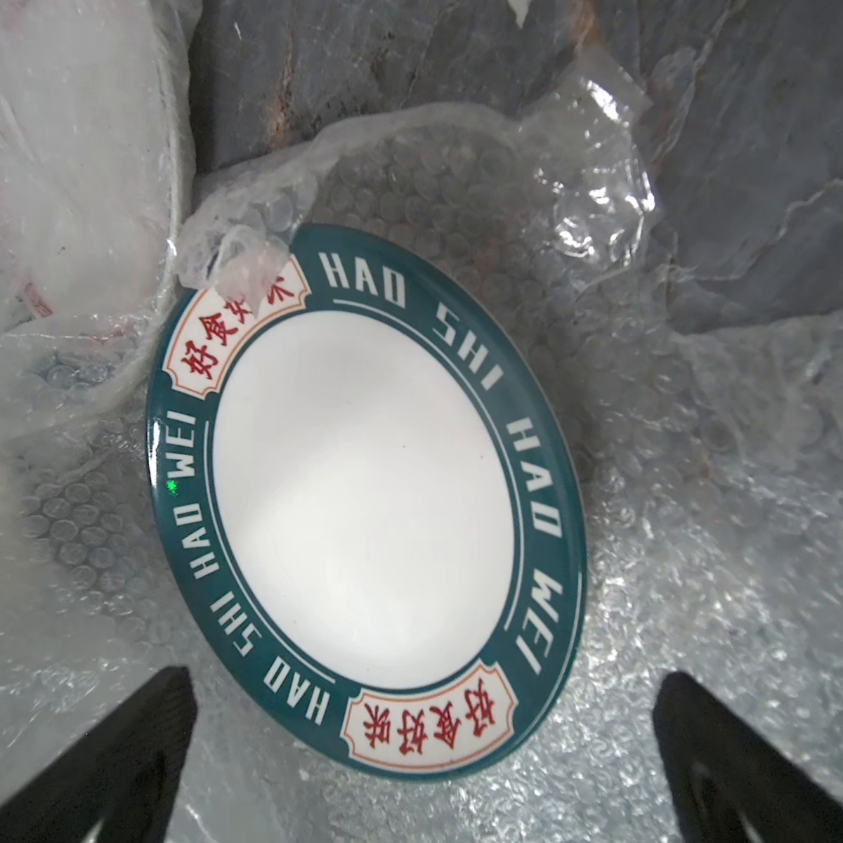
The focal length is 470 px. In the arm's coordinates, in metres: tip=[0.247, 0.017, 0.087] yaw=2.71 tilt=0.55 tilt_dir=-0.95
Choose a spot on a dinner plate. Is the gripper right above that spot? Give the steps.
Dinner plate: pixel (364, 481)
Going straight down, the gripper lands at: (535, 555)
Error right in the image ≈ -0.074 m
Error up in the image ≈ 0.009 m
Image right, in the arm's axes = (cos(yaw), sin(yaw)) = (cos(2.71), sin(2.71)) = (-0.908, 0.418)
Image up, in the arm's axes = (-sin(yaw), cos(yaw)) = (-0.418, -0.908)
Move = error right * image right + error up * image up = -0.074 * (-0.908, 0.418) + 0.009 * (-0.418, -0.908) = (0.063, -0.039) m
New position = tip + move = (0.247, 0.017) + (0.063, -0.039) = (0.310, -0.022) m
Length of the move = sqrt(0.063^2 + (-0.039)^2) = 0.074 m
Lined up (within 0.02 m)? 0.074 >= 0.02, so no
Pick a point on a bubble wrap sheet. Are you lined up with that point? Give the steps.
Bubble wrap sheet: pixel (794, 572)
Going straight down, the gripper lands at: (535, 555)
Error right in the image ≈ 0.069 m
Error up in the image ≈ 0.006 m (measured parallel to the ground, though from here the point appears below the landing spot)
Image right, in the arm's axes = (cos(yaw), sin(yaw)) = (cos(2.71), sin(2.71)) = (-0.908, 0.418)
Image up, in the arm's axes = (-sin(yaw), cos(yaw)) = (-0.418, -0.908)
Move = error right * image right + error up * image up = 0.069 * (-0.908, 0.418) + 0.006 * (-0.418, -0.908) = (-0.065, 0.023) m
New position = tip + move = (0.247, 0.017) + (-0.065, 0.023) = (0.182, 0.040) m
Length of the move = sqrt((-0.065)^2 + 0.023^2) = 0.069 m
Lined up (within 0.02 m)? 0.069 >= 0.02, so no
